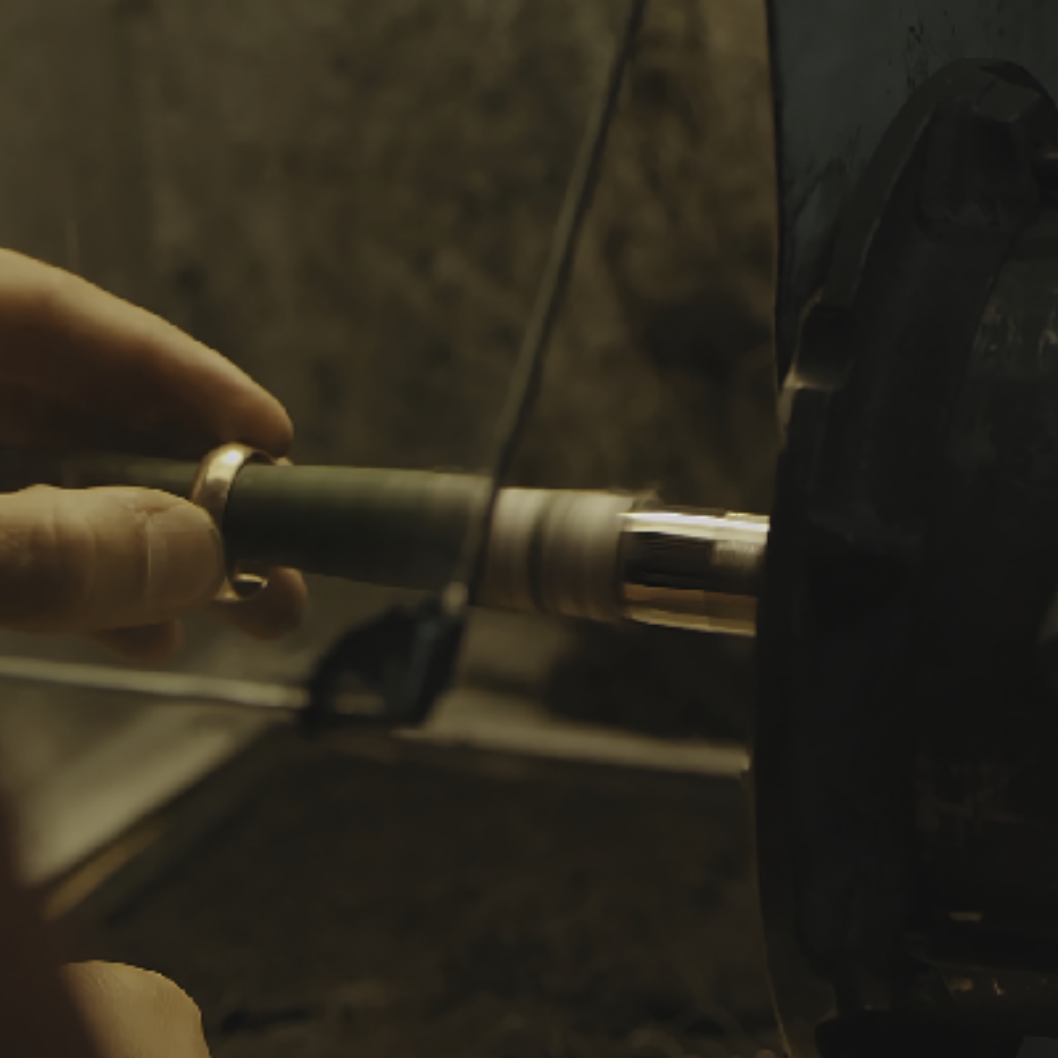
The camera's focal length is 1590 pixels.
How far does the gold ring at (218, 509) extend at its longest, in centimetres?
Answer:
2 cm.
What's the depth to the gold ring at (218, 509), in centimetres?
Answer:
24 cm.
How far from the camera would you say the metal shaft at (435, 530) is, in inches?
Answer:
10 in.
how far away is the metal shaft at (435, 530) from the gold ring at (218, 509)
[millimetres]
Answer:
32 mm.
